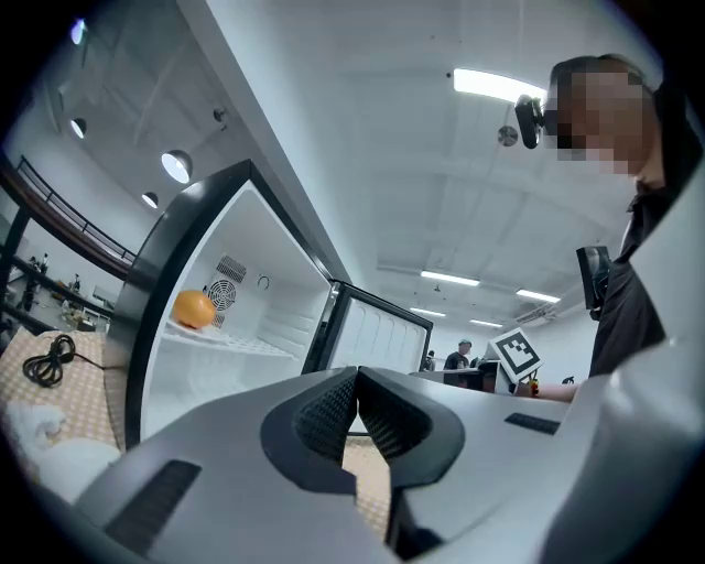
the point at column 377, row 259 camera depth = 455.8 cm
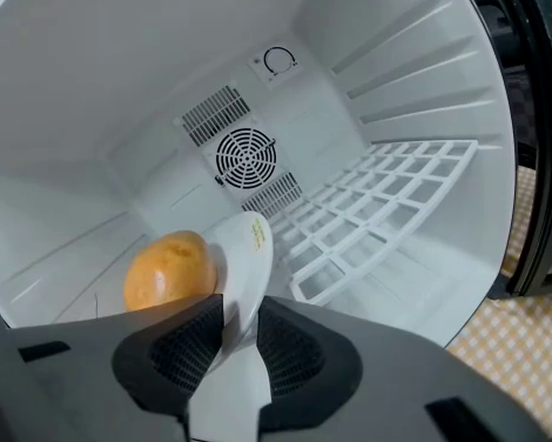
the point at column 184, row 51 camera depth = 12.0 cm
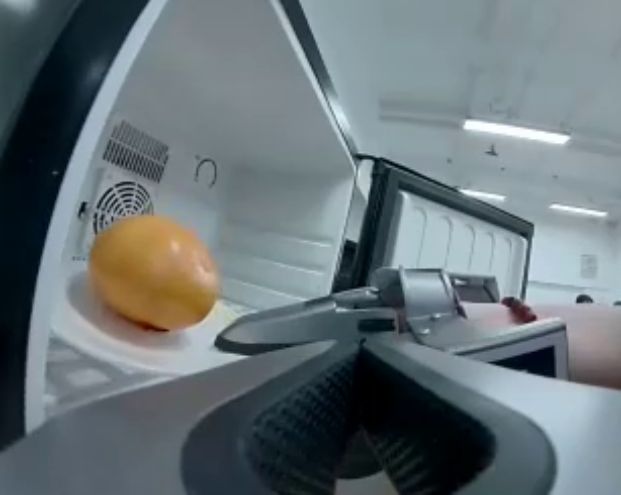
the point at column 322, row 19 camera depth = 184.6 cm
